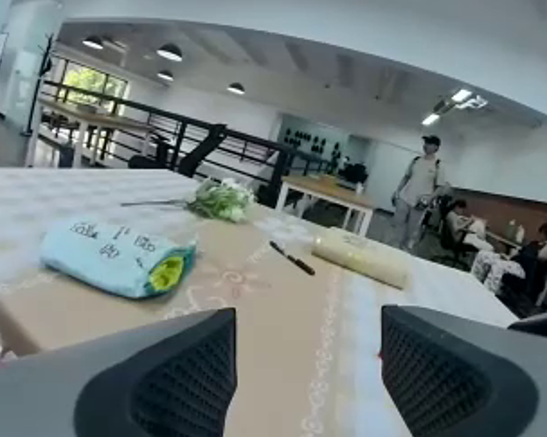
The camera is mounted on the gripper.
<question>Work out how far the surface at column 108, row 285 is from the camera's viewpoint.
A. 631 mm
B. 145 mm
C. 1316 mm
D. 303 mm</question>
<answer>D</answer>
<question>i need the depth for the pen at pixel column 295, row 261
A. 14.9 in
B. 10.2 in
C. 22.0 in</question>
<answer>C</answer>
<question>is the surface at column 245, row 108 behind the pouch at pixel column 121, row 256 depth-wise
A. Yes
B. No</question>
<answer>A</answer>
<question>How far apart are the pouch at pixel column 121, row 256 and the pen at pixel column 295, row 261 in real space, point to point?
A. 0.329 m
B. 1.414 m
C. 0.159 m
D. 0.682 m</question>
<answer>A</answer>
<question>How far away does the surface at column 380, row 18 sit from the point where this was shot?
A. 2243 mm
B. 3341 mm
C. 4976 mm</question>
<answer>A</answer>
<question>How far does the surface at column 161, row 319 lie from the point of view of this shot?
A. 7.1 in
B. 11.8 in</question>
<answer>B</answer>
